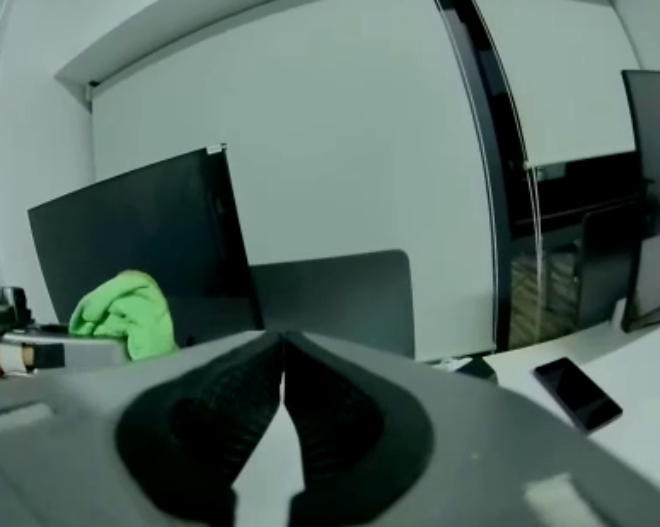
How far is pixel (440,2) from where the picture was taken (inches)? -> I'd estimate 19.1 inches.
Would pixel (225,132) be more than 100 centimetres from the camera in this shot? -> Nope.
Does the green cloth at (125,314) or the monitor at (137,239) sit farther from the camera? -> The monitor is deeper.
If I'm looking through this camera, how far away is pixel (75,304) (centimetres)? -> Roughly 43.7 centimetres.
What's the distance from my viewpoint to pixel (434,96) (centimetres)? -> Somewhere near 55.4 centimetres.
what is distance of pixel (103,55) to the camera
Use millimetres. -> 482 millimetres from the camera.
